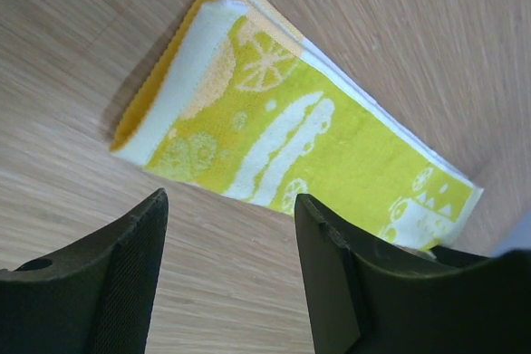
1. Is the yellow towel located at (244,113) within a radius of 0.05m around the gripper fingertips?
nope
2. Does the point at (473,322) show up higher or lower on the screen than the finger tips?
lower
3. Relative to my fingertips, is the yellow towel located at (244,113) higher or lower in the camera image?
higher
